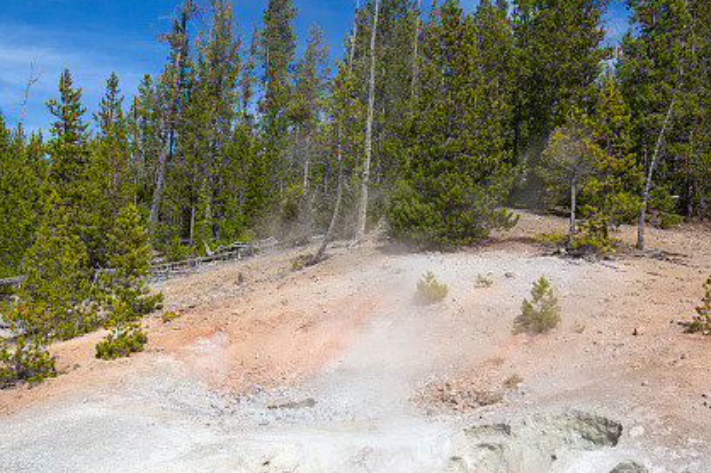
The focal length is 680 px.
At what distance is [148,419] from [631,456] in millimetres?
9475

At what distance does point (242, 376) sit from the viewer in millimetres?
18569

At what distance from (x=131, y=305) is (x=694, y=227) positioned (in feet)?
90.7

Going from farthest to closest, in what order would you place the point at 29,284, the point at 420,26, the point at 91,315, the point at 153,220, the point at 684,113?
the point at 420,26 > the point at 153,220 > the point at 684,113 > the point at 91,315 > the point at 29,284

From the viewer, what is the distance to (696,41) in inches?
1266

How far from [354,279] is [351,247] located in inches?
289

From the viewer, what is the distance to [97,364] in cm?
1847

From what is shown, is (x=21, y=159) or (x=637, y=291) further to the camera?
(x=21, y=159)

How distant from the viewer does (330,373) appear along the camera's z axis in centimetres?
1856

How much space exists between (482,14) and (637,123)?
962 inches

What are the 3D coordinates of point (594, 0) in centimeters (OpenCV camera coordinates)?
(1210, -1194, 3866)

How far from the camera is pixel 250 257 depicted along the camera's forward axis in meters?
39.5

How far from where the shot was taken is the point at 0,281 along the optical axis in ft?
109

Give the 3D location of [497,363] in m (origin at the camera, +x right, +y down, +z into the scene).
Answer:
(3.52, 3.24, 17.35)

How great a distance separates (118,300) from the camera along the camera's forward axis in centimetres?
2183

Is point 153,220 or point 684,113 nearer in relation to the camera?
point 684,113

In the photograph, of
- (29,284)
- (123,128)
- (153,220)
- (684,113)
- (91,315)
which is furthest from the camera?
(123,128)

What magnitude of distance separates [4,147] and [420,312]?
145 ft

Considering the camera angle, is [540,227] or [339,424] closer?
[339,424]

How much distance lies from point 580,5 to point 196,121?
22.2m

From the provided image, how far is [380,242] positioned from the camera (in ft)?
101

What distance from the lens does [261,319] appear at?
21.3 metres

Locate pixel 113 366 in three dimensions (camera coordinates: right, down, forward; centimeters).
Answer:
(-688, 367, 1823)
